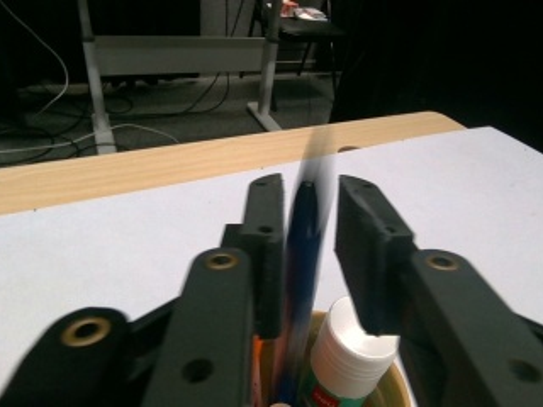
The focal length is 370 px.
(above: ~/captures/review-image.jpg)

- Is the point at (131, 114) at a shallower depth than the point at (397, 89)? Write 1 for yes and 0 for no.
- 0
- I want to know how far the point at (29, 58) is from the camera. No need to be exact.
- approx. 5 feet
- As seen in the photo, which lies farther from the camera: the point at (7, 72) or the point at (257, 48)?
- the point at (257, 48)
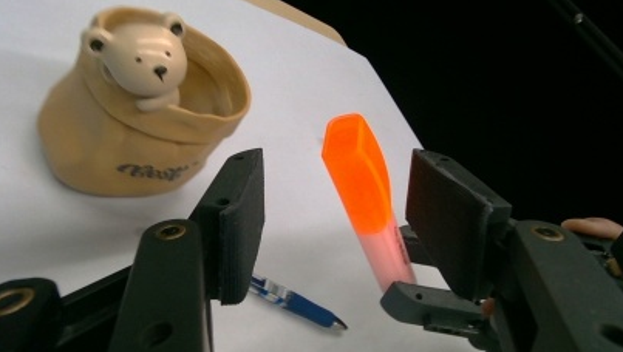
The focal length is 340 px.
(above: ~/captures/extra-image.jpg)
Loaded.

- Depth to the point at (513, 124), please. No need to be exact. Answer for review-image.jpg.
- approx. 3 feet
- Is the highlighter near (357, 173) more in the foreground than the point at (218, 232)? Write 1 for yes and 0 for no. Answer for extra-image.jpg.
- 0
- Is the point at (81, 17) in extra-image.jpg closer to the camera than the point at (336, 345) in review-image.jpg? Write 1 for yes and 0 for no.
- 0
